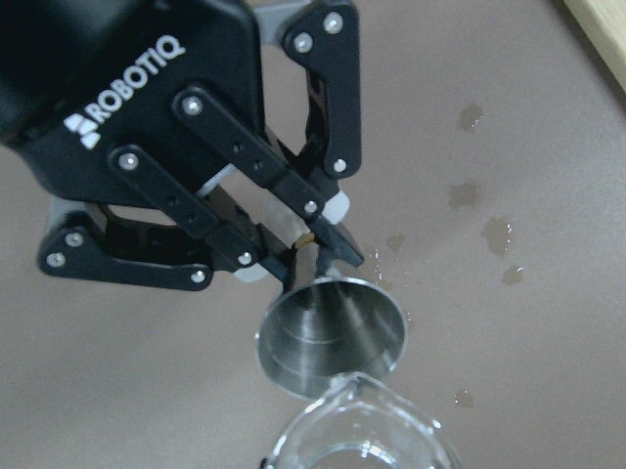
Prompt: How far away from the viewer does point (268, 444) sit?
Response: 32.8 centimetres

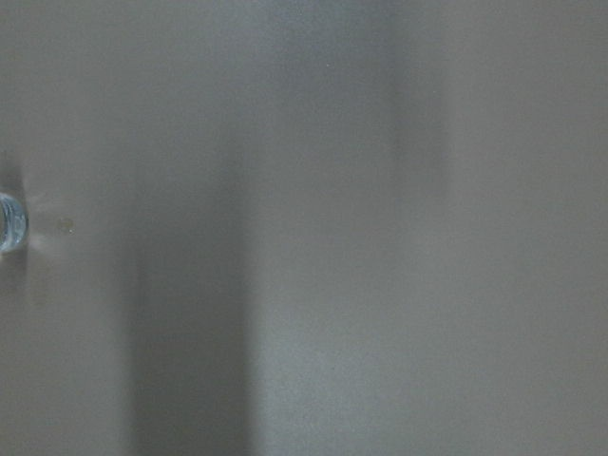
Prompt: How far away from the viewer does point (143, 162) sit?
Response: 32.7 centimetres

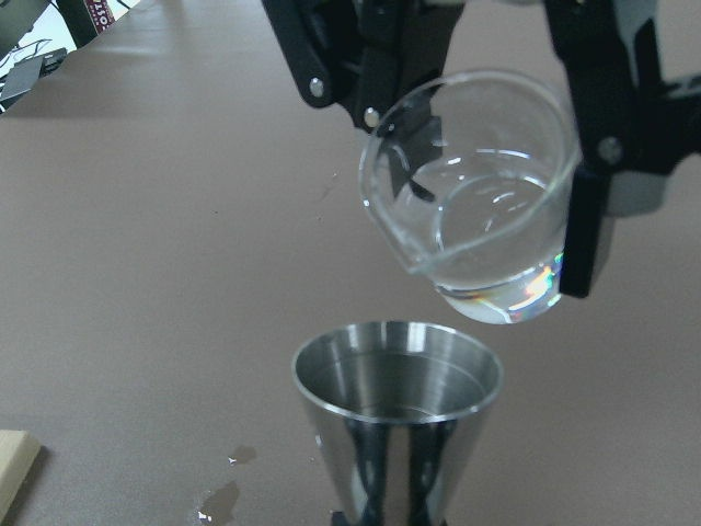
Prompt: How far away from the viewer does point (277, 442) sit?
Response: 28.9 centimetres

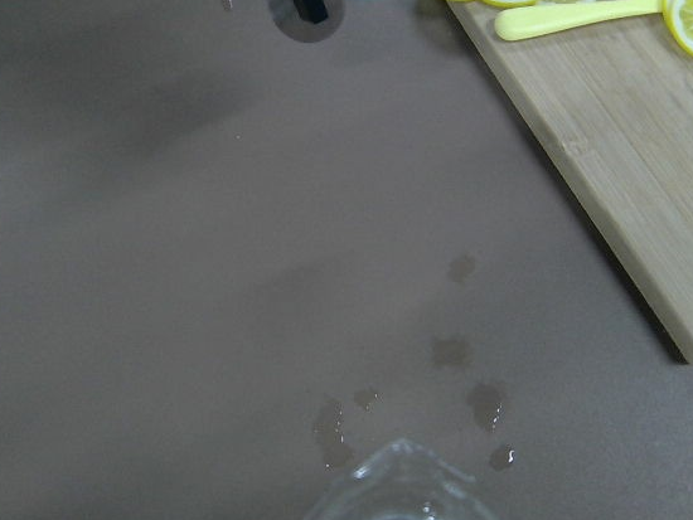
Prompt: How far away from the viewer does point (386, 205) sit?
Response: 36.7 centimetres

